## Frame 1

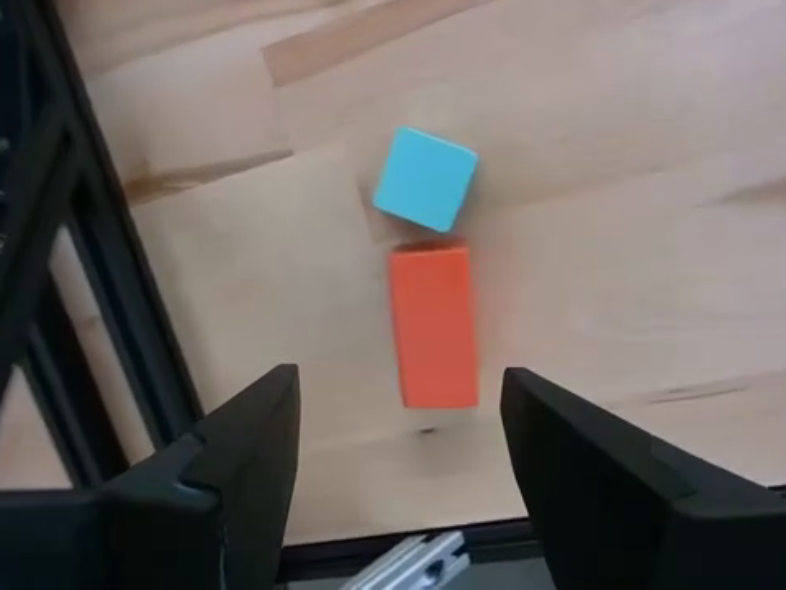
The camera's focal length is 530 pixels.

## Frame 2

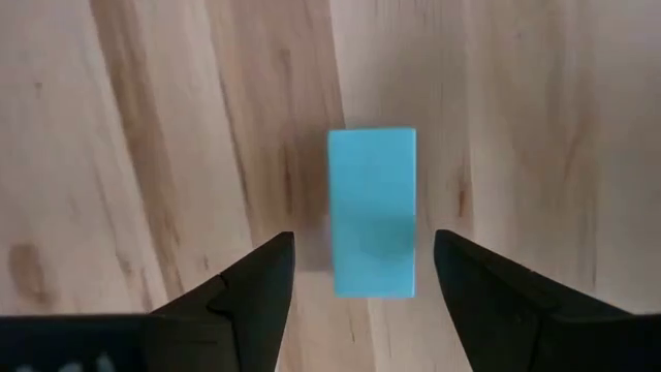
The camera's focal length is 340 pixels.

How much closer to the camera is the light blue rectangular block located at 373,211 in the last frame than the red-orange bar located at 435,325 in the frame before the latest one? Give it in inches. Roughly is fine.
3 inches

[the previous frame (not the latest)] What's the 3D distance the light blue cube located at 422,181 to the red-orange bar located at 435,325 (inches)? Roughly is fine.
approximately 2 inches

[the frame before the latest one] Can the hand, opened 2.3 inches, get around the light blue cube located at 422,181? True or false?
true

